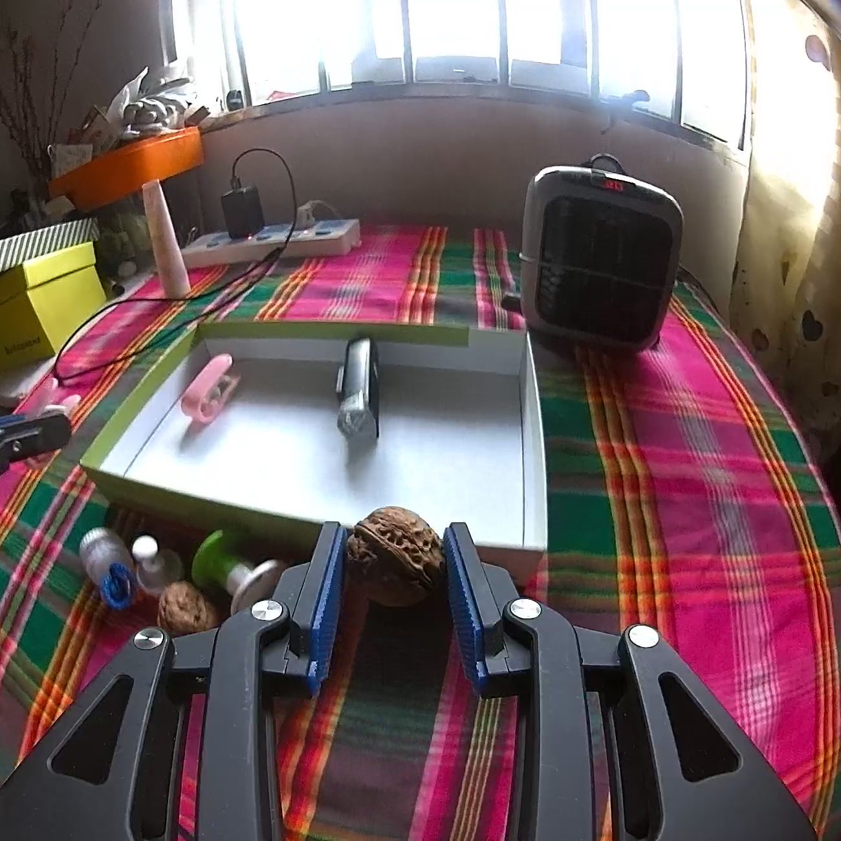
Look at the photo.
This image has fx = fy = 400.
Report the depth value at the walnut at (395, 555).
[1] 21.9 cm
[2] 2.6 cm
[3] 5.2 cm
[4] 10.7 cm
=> [4] 10.7 cm
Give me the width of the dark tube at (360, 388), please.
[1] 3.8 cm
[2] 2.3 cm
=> [2] 2.3 cm
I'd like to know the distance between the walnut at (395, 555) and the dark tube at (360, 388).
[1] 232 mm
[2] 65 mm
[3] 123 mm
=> [3] 123 mm
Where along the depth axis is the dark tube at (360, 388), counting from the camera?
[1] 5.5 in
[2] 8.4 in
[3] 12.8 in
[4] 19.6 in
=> [2] 8.4 in
